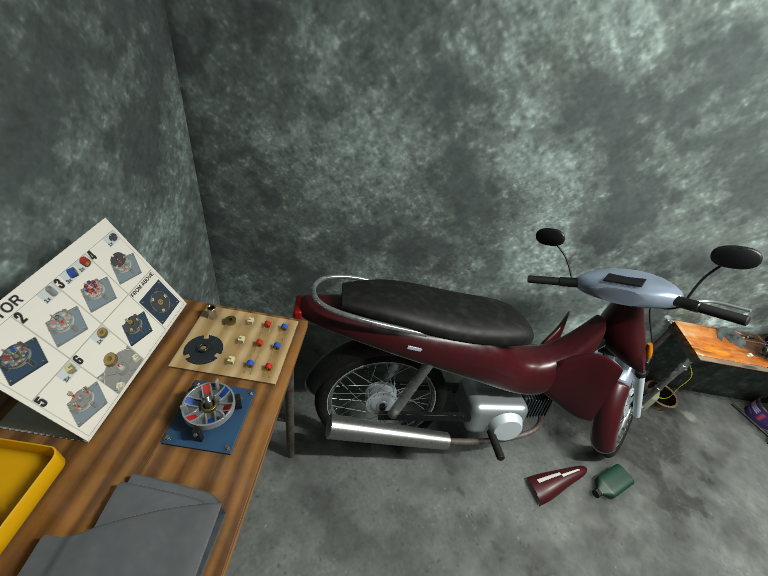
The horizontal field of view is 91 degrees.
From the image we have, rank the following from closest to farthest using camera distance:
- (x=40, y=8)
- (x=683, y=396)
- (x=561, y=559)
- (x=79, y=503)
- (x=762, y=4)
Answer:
(x=79, y=503) → (x=40, y=8) → (x=762, y=4) → (x=561, y=559) → (x=683, y=396)

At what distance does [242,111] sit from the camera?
4.700ft

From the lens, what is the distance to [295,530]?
142.3 centimetres

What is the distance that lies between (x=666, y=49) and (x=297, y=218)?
1.471 metres

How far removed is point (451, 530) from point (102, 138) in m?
1.825

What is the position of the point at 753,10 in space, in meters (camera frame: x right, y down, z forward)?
(1.096, -0.823, 1.109)

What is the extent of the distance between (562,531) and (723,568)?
68.7 cm

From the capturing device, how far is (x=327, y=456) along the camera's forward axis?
1.646 metres

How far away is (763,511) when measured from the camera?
1779mm

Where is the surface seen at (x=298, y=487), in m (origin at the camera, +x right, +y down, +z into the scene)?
(-0.351, 0.819, 1.535)

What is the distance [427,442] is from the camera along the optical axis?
4.835ft

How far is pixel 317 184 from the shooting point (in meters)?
1.604

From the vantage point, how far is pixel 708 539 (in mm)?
1642

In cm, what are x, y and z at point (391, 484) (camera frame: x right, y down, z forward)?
(3.2, 84.2, 160.2)

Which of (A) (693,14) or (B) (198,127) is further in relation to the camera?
(B) (198,127)

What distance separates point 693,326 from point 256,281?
2275 millimetres

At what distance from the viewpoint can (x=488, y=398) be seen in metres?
1.569

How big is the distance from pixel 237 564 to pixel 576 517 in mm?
1386

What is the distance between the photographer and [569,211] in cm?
158.1

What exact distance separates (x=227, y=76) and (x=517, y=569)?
2.150 metres

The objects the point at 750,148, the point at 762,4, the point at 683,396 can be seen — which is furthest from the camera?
the point at 683,396

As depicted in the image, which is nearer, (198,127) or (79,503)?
(79,503)

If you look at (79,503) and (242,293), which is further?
(242,293)
